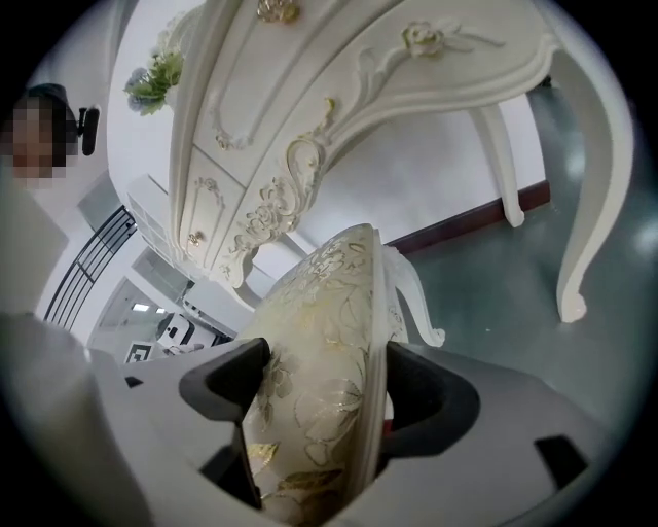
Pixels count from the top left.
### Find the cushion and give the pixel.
[330, 300]

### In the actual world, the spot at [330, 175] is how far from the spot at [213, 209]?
Best guess: 45.0 cm.

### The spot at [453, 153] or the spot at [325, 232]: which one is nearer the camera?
The spot at [453, 153], it seems.

